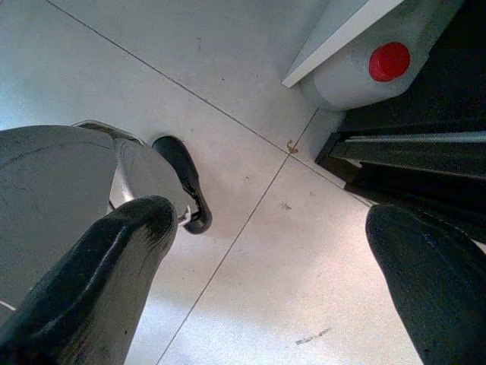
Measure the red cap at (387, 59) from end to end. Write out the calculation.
Physical span ≈ 4.5 cm
Endpoints: (381, 46), (396, 78)
Span in the image = sqrt((396 - 381)^2 + (78 - 46)^2) = 35 px
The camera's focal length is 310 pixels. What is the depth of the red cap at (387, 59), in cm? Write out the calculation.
Distance from the camera = focal length * physical span / span in the image = 310 * 4.5 / 35 = 39.9 cm
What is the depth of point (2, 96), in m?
0.56
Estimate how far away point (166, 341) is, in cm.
63.7
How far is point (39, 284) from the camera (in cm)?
6.0
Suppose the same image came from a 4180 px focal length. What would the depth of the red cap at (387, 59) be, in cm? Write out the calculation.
Distance from the camera = focal length * physical span / span in the image = 4180 * 4.5 / 35 = 537.4 cm
